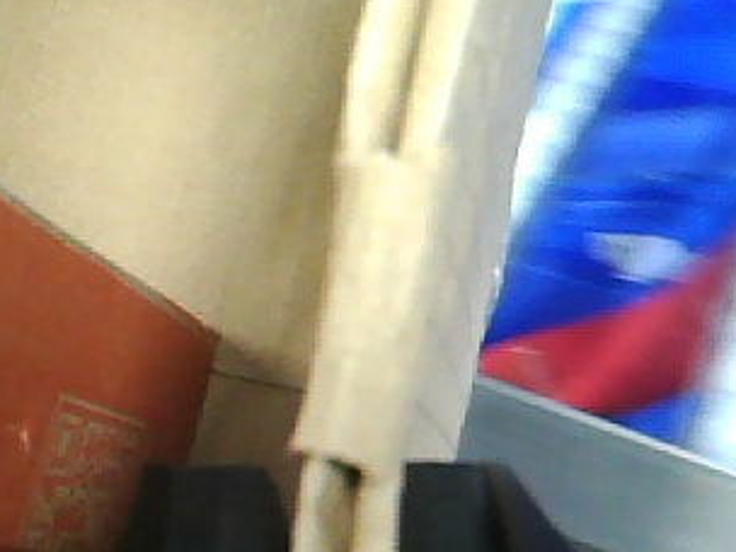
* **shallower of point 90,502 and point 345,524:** point 345,524
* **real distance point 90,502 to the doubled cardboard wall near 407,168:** 9.7 centimeters
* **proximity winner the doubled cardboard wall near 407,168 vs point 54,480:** the doubled cardboard wall near 407,168
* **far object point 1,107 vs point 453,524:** point 1,107
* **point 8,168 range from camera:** 30.7 centimeters
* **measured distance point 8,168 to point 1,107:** 1.8 centimeters
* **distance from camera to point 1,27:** 31.8 centimeters
